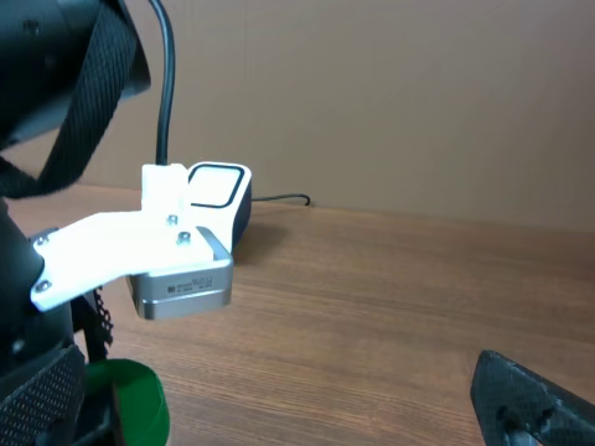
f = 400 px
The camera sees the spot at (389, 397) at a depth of 31 centimetres.
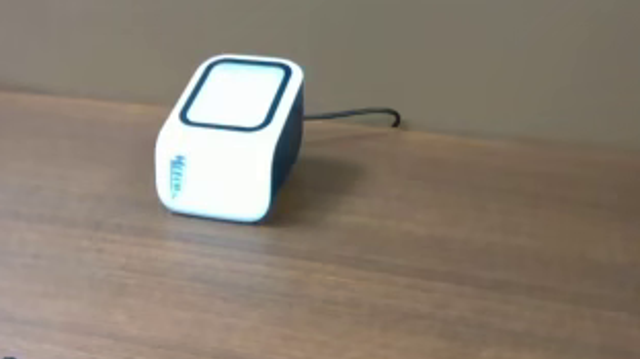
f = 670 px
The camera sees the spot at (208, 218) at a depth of 50 centimetres.
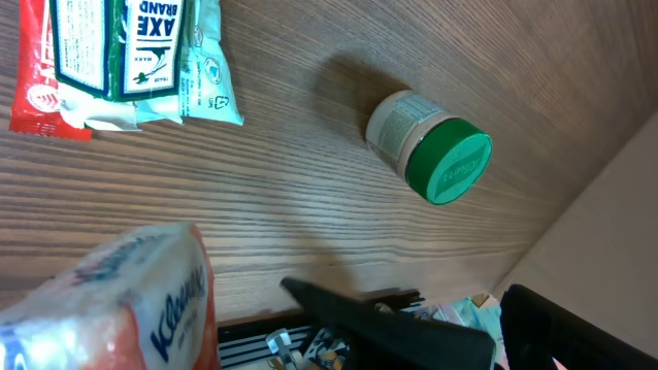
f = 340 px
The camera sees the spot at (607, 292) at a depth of 71 centimetres.
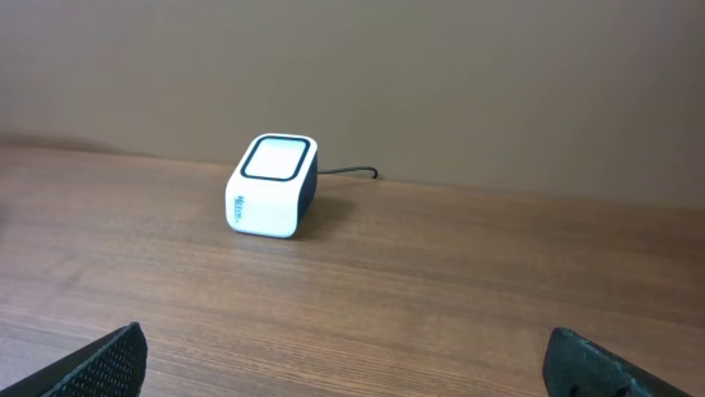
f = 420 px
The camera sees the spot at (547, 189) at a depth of 60 centimetres.
